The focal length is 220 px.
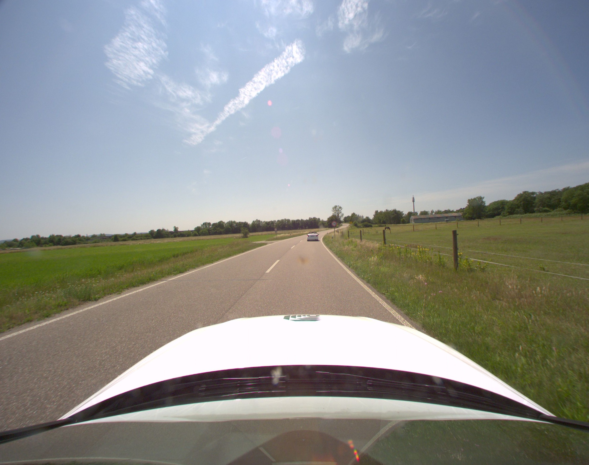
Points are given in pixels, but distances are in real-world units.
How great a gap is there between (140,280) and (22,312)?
2749mm

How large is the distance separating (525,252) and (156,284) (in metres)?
16.8

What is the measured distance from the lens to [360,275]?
288 inches

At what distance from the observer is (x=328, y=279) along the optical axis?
707 cm

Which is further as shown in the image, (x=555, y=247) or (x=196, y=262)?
(x=555, y=247)

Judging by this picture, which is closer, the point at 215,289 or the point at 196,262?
the point at 215,289

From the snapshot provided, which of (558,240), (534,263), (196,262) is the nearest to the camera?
(534,263)

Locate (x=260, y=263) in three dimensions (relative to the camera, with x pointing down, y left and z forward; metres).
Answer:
(1.61, 1.91, 10.95)

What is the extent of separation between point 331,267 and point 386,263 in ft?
7.36

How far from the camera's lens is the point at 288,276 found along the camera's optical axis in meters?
7.71

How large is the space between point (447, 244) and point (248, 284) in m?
17.7

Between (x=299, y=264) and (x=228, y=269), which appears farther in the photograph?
(x=299, y=264)

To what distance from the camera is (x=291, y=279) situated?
7106mm

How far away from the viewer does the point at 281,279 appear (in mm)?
7272

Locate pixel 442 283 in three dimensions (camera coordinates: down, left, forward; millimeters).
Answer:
(1346, -3762, 5741)

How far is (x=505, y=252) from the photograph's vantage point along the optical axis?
12.2 m

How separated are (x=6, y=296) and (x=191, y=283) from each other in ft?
22.0

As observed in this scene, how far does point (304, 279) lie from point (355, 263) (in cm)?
296

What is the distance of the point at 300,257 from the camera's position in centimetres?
1337

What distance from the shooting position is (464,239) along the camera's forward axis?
855 inches

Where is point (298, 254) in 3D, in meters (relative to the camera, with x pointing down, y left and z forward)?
(1.56, 0.03, 15.13)

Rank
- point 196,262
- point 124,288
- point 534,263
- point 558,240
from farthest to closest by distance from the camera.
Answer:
point 558,240 > point 196,262 > point 534,263 > point 124,288

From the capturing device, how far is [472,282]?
5.52 m
